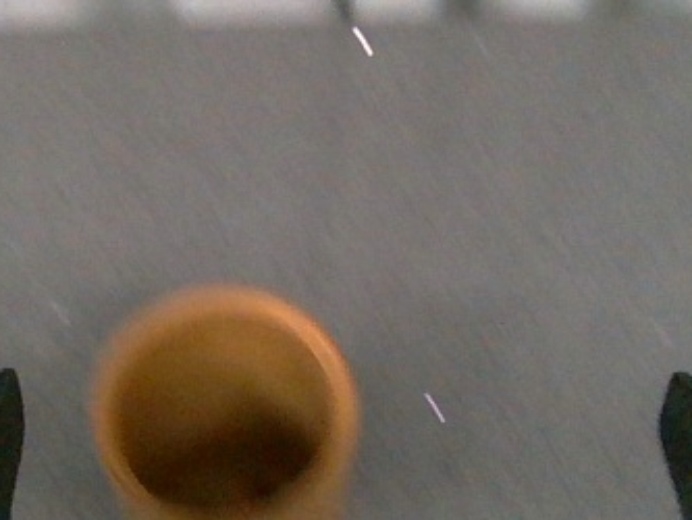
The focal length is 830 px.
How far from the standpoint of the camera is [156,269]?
43.6 cm

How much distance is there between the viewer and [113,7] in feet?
1.919

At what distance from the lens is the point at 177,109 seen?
518 mm

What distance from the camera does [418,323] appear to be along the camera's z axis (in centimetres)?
43.1

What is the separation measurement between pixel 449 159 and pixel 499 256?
7.8cm

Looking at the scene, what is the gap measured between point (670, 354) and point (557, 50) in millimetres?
246

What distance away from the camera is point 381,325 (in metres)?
0.428

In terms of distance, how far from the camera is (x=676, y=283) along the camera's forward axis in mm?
461

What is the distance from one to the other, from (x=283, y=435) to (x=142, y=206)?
0.646ft

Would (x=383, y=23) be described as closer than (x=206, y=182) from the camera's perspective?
No

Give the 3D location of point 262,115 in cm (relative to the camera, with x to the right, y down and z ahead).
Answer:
(-5.3, -9.2, 52.0)

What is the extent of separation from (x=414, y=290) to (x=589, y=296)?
9.2 centimetres

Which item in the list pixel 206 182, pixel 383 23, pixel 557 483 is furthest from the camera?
pixel 383 23

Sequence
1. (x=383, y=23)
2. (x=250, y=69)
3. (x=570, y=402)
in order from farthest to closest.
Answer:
1. (x=383, y=23)
2. (x=250, y=69)
3. (x=570, y=402)

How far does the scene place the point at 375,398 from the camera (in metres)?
0.401

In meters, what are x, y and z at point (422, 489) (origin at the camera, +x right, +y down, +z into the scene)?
(0.033, 0.100, 0.375)

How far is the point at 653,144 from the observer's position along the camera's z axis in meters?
0.531

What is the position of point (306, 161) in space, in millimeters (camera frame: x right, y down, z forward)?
(-24, -60, 497)

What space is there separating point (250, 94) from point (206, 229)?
0.389ft

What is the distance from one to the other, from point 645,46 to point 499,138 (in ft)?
0.504

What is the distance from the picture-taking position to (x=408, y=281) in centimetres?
44.7

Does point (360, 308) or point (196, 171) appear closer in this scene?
point (360, 308)

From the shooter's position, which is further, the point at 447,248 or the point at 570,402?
the point at 447,248
